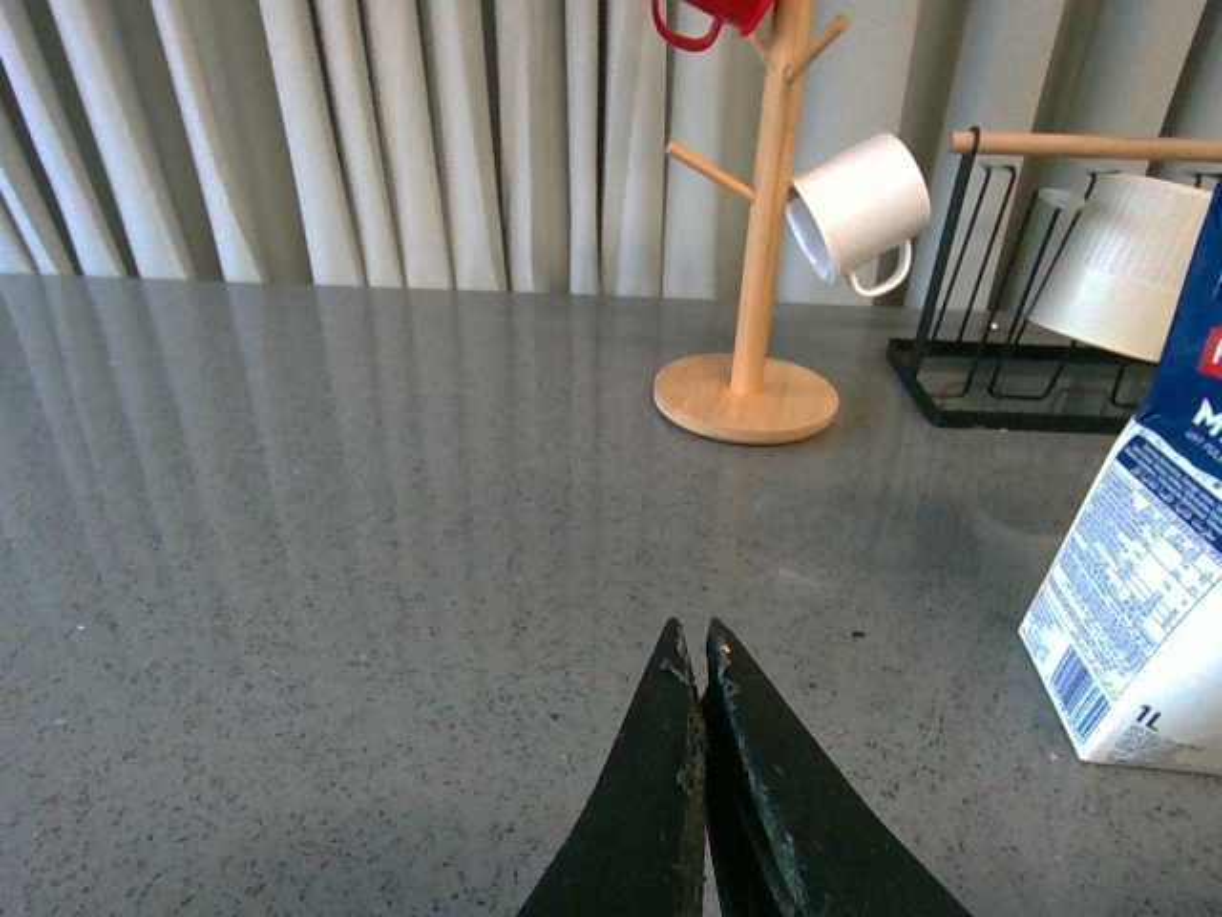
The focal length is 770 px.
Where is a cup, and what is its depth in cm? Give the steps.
Location: (860, 209)
Edges: (805, 251), (926, 191)
Size in the image = √((926 − 805)² + (251 − 191)²) = 135 px
True size ≈ 7.7 cm
Depth = focal length × true size ÷ size in the image = 770 × 7.7 ÷ 135 = 43.9 cm
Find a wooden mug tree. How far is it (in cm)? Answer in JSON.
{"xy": [745, 396], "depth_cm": 50.6}
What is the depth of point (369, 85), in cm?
62.6
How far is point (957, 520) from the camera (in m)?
0.410
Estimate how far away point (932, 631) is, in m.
0.333
